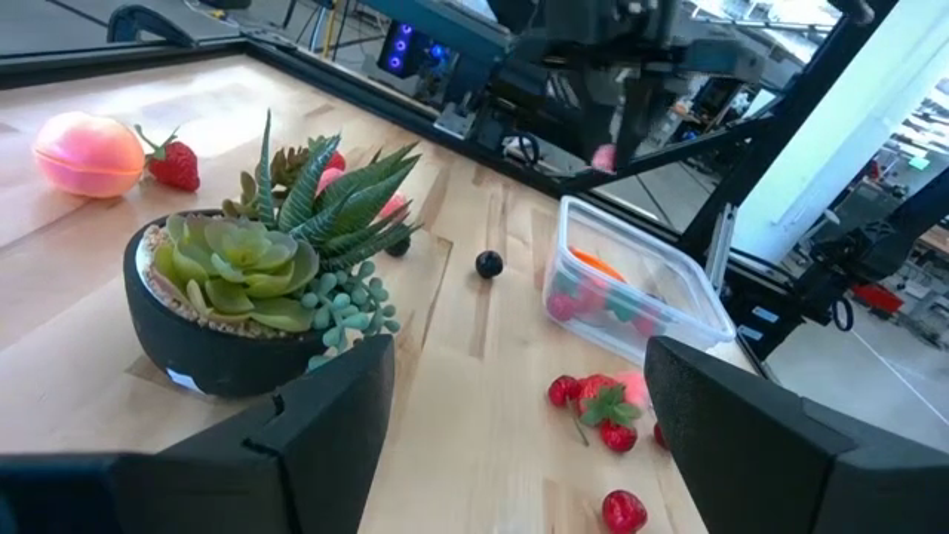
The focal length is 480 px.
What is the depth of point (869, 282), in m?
0.642
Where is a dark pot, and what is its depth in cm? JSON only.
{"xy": [235, 365], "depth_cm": 18.7}
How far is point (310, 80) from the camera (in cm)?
63.5
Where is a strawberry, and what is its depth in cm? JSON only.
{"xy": [172, 160], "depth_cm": 32.9}
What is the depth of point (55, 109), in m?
0.352
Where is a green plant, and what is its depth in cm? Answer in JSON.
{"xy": [235, 267], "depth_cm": 17.7}
